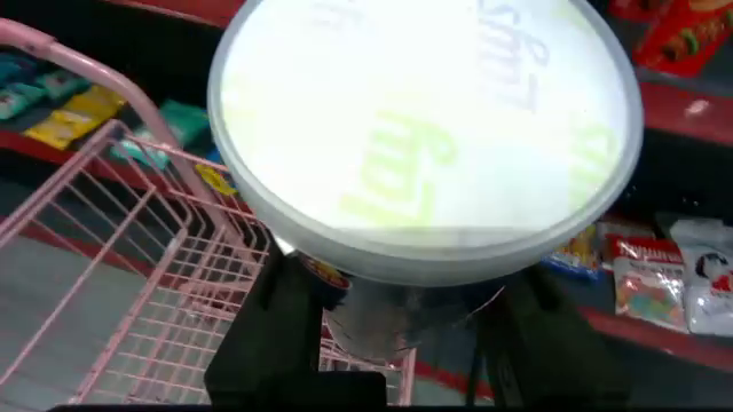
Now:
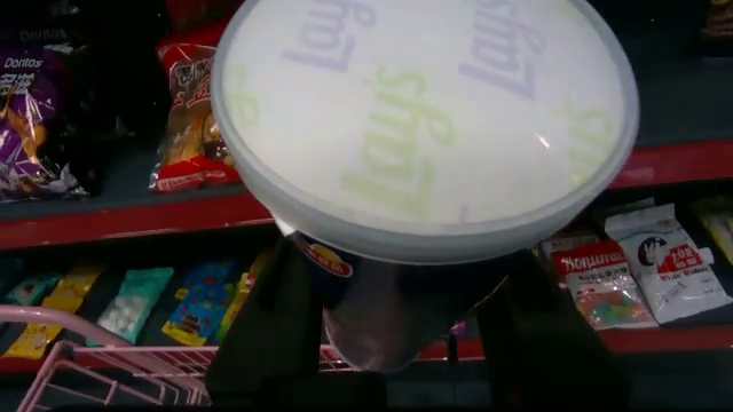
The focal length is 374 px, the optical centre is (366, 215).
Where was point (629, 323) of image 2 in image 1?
[662, 321]
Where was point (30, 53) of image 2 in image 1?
out of view
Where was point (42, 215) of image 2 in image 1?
out of view
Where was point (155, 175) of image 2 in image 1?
out of view
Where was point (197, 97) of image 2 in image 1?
out of view
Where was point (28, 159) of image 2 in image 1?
out of view
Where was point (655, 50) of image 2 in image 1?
out of view
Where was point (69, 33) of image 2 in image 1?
out of view
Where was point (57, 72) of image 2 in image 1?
out of view
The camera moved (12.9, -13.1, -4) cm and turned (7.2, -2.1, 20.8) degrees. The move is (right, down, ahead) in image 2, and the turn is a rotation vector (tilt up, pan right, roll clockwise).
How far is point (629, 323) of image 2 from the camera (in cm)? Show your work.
Same point in image 1: (662, 321)
Lens distortion: small
With the camera's turn undone = (662, 321) rotated by (-7.2, 2.1, -20.8) degrees = (721, 253)
Parallax in x = 721 − 629 = 92 px
Pixels from centre = 721 − 366 = 355 px
Depth = (focal length × move right − pixels from centre × move ahead) / parallax = (374 × 12.9 − 355 × (-4)) / 92 = (4824.6 − (-1420)) / 92 = 6244.6 / 92 = 67.9 cm
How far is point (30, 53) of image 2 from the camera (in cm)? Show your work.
Same point in image 1: out of view, so can't triangulate
Depth by eye ≈ 57.8 cm
